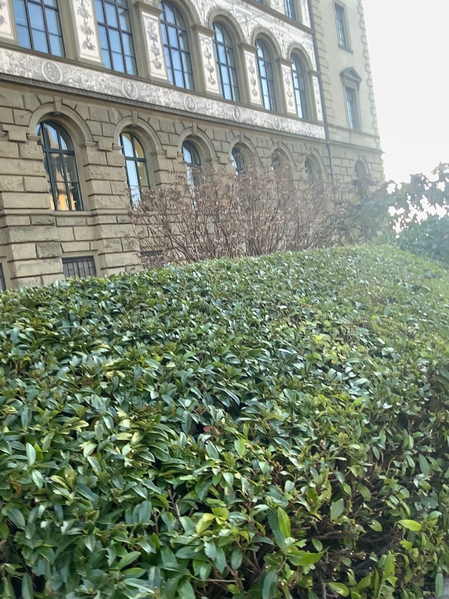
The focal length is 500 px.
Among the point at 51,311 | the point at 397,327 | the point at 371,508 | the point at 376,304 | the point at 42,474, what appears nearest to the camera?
the point at 42,474

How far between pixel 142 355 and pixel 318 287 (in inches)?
58.7

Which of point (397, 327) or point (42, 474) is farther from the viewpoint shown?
point (397, 327)

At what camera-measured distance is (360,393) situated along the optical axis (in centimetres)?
207

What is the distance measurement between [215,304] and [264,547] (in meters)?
1.27

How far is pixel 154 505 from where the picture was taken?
138 centimetres

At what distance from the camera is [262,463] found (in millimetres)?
1564

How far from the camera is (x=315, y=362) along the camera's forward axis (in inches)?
88.7

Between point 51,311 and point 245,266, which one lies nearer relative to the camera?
point 51,311

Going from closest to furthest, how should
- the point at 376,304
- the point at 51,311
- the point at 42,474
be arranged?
1. the point at 42,474
2. the point at 51,311
3. the point at 376,304

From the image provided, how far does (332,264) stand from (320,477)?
219cm

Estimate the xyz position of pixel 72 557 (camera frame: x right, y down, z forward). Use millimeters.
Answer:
(-365, 638, 1200)

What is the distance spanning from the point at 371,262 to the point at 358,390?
2061mm

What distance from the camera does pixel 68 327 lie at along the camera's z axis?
2.04m

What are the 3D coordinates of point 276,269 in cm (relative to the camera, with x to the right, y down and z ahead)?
(34, -15, 320)

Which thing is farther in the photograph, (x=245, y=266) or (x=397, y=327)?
(x=245, y=266)

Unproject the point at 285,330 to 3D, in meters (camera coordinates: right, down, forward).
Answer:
(0.30, 0.18, 2.44)

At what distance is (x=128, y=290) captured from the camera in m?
2.45

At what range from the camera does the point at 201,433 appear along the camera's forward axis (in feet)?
5.58

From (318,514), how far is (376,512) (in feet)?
1.07

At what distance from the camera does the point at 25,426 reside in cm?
151

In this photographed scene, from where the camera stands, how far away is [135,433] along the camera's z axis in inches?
62.4

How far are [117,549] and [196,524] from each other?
0.67 ft
